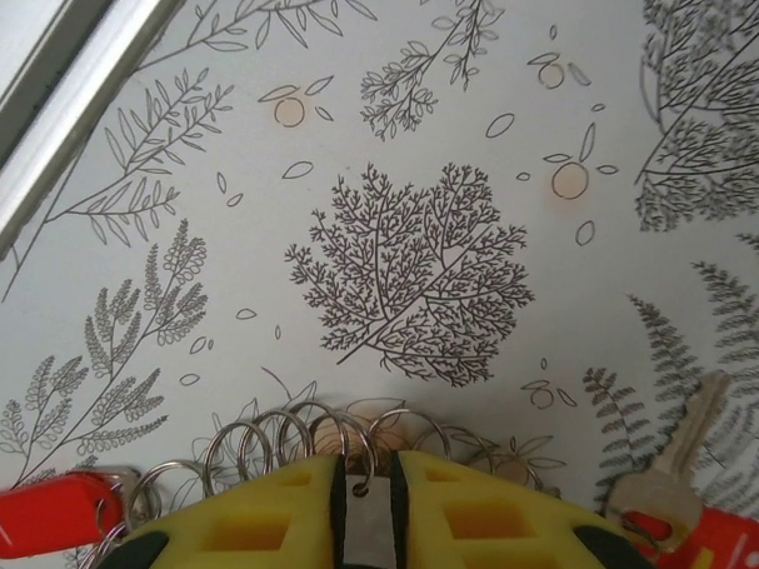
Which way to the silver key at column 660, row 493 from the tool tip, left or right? Right.
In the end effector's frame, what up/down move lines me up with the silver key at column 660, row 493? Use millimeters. Down by 36 mm.
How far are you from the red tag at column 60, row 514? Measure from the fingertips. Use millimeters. 102 mm.
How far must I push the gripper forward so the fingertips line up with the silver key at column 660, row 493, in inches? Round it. 1 in.
